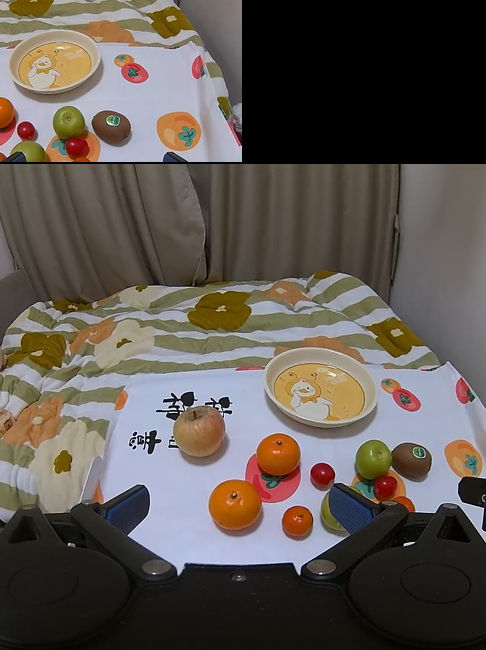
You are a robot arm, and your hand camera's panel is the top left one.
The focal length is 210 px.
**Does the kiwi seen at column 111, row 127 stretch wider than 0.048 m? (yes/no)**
yes

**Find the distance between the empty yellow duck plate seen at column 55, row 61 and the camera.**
The camera is 46.7 cm from the empty yellow duck plate seen at column 55, row 61.

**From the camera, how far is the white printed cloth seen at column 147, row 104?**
About 40.3 cm.

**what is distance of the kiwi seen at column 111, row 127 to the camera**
Its depth is about 33.1 cm.

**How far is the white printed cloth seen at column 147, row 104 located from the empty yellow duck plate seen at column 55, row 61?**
~22.0 cm

